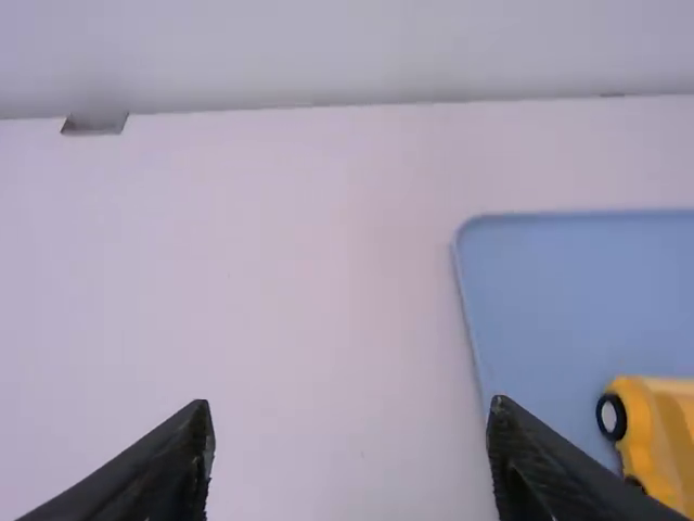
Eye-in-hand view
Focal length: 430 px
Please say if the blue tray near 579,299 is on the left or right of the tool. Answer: right
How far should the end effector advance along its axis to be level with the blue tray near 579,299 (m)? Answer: 0.209 m
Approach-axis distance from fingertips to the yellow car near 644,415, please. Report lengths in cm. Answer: 11.0 cm
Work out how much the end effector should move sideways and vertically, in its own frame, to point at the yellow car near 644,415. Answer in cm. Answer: right: 16.9 cm, down: 11.0 cm
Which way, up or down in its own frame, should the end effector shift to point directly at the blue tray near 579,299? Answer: down
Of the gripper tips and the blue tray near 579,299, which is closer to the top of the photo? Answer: the blue tray near 579,299
